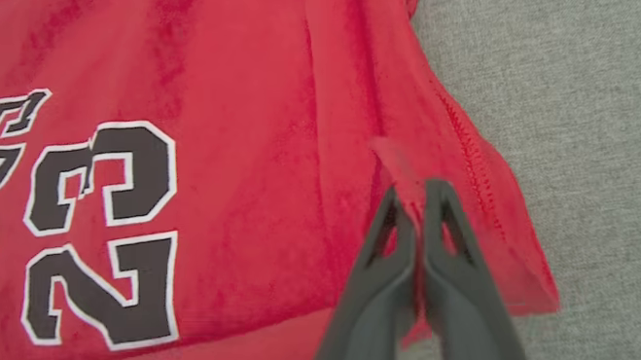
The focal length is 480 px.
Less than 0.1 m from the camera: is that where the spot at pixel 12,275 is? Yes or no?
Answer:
no
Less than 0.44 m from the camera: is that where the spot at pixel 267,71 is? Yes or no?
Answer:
yes
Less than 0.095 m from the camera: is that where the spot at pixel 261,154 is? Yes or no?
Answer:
no
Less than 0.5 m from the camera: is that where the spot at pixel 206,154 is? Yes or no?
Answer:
yes
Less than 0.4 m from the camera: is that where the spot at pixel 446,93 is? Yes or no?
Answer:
yes
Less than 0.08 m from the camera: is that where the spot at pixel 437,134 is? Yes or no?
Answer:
no
